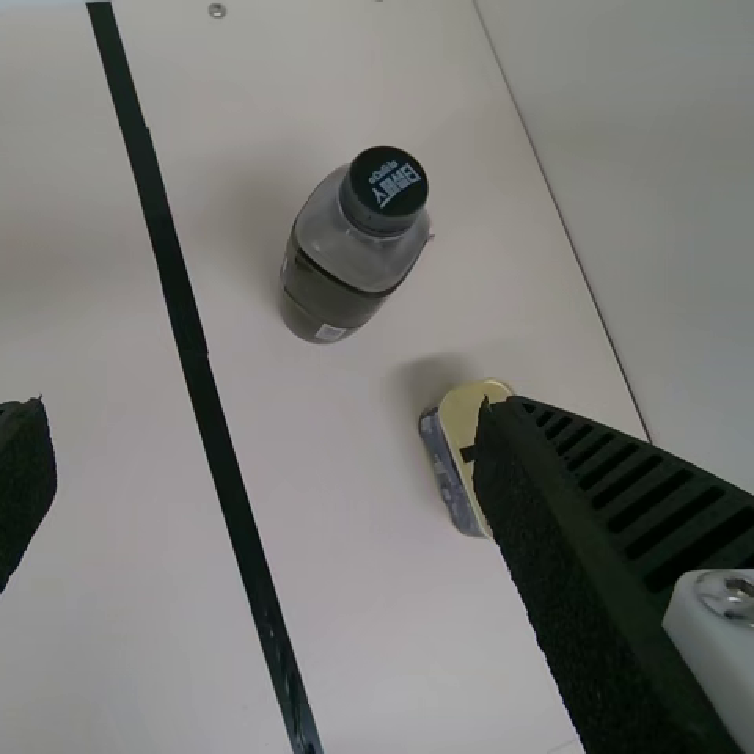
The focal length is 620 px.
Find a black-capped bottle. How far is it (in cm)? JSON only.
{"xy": [362, 228], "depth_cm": 29.5}
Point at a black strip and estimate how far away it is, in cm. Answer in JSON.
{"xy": [179, 299], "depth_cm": 42.6}
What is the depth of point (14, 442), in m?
0.10
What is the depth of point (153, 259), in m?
0.43
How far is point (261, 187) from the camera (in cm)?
45.7
